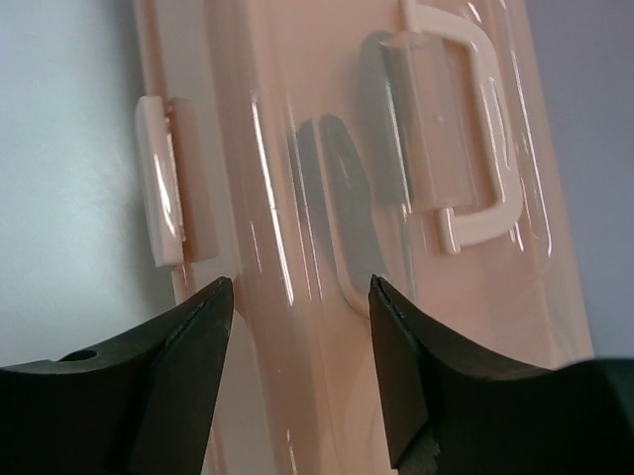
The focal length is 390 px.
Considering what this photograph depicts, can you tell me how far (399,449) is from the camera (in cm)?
9.5

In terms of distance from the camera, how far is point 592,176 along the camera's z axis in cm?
39.8

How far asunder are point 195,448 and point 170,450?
0.063ft

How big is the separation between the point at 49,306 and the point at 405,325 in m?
0.279

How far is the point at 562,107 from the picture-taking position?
38.1cm

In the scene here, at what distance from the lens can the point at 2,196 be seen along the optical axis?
0.884 feet

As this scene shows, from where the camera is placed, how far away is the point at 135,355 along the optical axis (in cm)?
7.4

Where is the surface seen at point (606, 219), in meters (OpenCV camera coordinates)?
(0.313, -0.026, 0.415)

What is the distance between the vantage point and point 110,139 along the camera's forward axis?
11.96 inches

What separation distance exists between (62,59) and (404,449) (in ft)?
1.163

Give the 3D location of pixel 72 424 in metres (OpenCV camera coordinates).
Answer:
(-0.036, 0.026, 0.056)

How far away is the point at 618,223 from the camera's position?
0.411 m

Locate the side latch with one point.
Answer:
[163,178]

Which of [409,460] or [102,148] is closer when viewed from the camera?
[409,460]

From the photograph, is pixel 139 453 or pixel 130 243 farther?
pixel 130 243

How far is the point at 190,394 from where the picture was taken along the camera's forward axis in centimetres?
9.8

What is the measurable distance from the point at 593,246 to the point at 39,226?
542 millimetres
